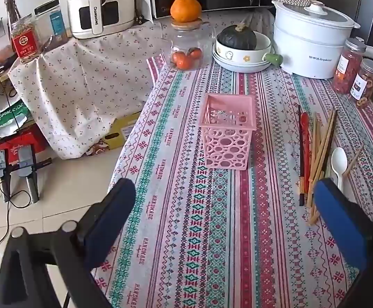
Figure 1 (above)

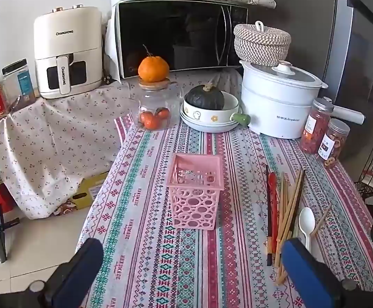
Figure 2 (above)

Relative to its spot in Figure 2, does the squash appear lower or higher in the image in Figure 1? higher
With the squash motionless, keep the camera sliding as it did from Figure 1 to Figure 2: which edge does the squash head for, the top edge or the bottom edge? the bottom edge
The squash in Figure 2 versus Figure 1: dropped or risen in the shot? dropped
